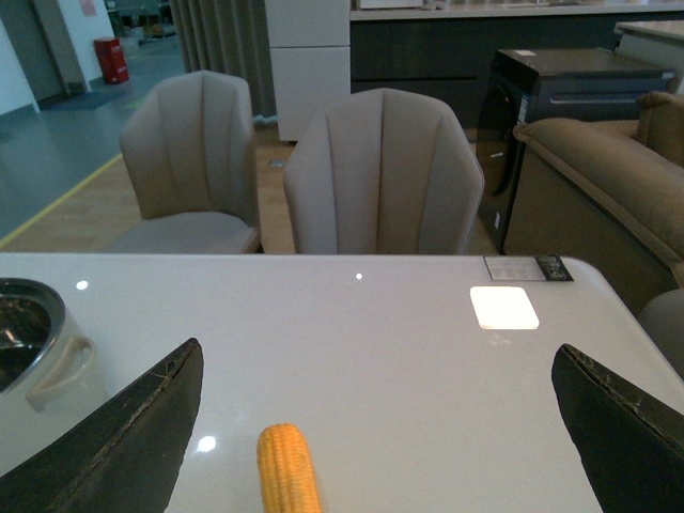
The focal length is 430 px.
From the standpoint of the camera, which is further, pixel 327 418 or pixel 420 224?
pixel 420 224

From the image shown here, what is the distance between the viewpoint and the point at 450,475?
0.437 meters

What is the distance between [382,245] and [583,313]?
0.562m

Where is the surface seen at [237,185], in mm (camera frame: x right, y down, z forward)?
(-336, -245, 1368)

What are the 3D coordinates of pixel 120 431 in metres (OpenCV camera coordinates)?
(-0.037, 0.028, 0.070)

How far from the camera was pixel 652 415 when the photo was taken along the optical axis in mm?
75

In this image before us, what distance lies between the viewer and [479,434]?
0.480 m

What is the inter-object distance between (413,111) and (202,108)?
2.206 feet

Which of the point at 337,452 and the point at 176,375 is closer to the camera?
the point at 176,375

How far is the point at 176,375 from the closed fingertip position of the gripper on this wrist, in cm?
4.4

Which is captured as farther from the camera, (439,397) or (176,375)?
(439,397)

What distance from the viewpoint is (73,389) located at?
15.02 inches

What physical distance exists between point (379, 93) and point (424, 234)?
361 millimetres

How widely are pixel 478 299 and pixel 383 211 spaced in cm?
46.1

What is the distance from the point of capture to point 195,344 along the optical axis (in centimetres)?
9.7

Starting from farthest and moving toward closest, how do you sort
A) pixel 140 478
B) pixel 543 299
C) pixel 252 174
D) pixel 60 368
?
pixel 252 174, pixel 543 299, pixel 60 368, pixel 140 478

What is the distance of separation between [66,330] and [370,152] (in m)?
0.795

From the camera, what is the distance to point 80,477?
61 millimetres

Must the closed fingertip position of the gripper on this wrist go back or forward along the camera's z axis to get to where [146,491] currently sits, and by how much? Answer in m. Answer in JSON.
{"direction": "back", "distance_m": 0.023}

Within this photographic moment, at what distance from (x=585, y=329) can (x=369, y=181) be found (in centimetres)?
60.0

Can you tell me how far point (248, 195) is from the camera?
1378 millimetres

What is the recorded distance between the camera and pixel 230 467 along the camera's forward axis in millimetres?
429

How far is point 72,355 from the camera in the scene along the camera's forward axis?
0.391 meters

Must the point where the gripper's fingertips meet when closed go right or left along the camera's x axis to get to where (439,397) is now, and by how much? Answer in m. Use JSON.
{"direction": "right", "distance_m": 0.112}

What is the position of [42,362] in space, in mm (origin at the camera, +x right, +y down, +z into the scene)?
(-252, 85, 354)

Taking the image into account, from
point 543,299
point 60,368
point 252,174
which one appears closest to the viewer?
point 60,368

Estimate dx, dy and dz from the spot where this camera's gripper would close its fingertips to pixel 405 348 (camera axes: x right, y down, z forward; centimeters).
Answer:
(8.1, 10.0, 49.9)
